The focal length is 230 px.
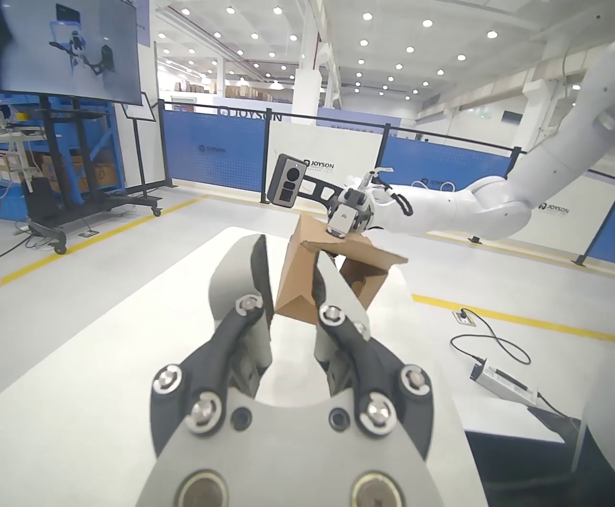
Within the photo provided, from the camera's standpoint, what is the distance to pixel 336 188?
352 mm

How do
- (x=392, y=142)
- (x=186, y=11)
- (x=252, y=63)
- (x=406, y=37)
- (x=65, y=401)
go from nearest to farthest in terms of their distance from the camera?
(x=65, y=401), (x=392, y=142), (x=186, y=11), (x=406, y=37), (x=252, y=63)

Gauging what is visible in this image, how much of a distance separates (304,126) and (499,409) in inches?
119.29

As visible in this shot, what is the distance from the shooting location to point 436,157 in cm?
265.2

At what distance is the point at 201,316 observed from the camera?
42.4 centimetres

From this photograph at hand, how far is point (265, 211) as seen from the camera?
10.060ft

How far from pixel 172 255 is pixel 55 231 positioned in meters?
0.799

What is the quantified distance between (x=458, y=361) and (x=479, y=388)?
0.532ft

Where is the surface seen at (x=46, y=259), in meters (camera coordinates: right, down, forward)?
(-1.718, 0.007, 1.483)

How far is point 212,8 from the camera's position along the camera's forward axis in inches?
146.16

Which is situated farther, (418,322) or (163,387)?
(418,322)

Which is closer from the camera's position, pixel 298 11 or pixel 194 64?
pixel 298 11

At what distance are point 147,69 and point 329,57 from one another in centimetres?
347.2

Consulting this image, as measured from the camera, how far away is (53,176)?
5.983 ft

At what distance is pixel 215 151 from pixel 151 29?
1.555 meters

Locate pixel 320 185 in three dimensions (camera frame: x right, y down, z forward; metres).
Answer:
(0.041, -0.111, 0.354)

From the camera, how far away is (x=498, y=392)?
1.008 metres

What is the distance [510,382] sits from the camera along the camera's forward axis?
3.303 ft

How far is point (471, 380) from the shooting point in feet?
3.585

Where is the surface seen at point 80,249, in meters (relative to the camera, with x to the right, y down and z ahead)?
(-1.604, -0.061, 1.647)

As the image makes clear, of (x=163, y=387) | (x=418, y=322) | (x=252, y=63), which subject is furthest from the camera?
(x=252, y=63)

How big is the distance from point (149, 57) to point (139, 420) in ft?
12.359
